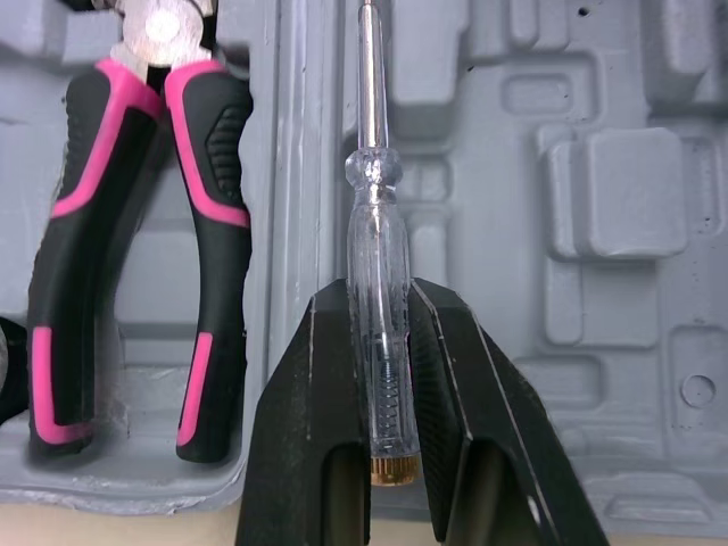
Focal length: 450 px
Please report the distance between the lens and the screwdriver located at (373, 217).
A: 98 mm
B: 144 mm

A

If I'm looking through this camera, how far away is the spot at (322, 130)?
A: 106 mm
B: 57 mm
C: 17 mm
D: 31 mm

A

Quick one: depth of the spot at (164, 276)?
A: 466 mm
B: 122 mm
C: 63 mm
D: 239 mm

B

